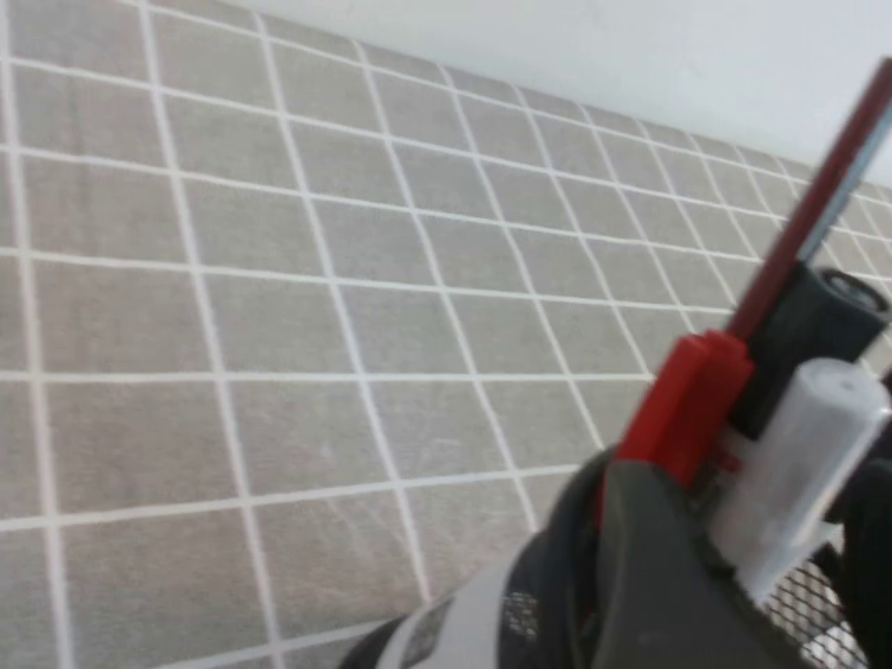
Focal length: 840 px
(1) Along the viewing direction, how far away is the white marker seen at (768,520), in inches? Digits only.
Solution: 5.7
